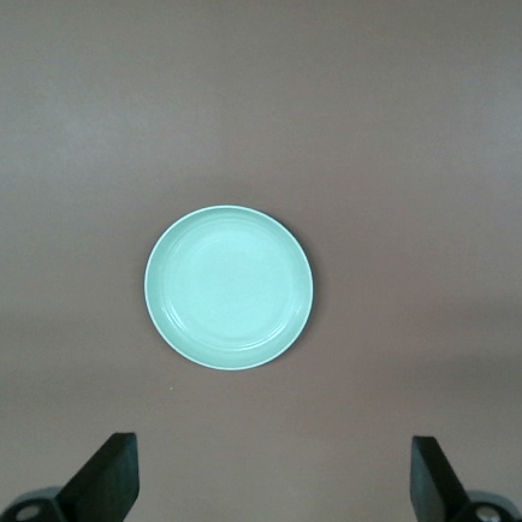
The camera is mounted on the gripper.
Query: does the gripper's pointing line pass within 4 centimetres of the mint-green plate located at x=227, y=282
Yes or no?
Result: No
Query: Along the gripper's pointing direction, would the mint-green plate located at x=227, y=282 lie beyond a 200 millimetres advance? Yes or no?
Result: Yes
